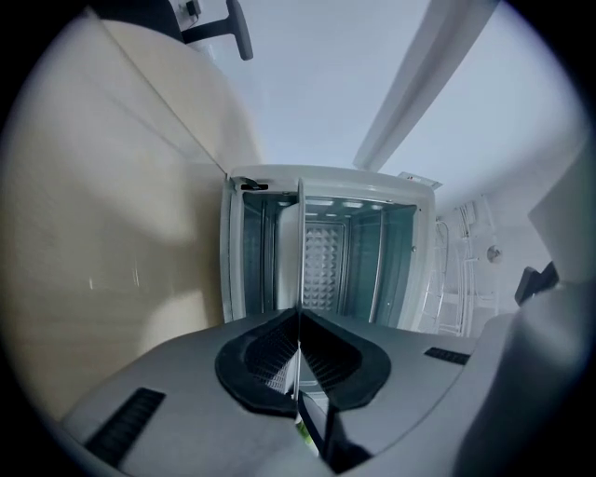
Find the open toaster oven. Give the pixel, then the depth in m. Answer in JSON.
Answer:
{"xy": [410, 261], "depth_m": 0.158}

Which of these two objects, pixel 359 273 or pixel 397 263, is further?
pixel 359 273

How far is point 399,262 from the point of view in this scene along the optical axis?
0.576 ft

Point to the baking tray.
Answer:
(294,251)

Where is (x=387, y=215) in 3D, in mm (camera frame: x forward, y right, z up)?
(198, 139, 34)

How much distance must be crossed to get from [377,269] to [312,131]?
1.039m

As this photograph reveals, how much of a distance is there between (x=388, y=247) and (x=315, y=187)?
15.3cm

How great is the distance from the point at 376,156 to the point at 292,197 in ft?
4.048

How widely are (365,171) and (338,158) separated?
3.907 ft

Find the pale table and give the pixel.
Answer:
(112, 271)

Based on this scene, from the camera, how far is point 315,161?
1.163 metres

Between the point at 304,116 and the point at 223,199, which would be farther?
the point at 304,116

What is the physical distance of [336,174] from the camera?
5.25 inches

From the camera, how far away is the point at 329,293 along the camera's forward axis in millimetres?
394

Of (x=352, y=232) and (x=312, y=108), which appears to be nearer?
(x=352, y=232)

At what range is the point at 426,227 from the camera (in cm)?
14.3

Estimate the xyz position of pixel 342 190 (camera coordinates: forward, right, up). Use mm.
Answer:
(144, 46, 51)

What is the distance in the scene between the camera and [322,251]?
391mm

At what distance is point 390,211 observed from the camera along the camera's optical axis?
0.189 meters

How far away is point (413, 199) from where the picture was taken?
0.144 m
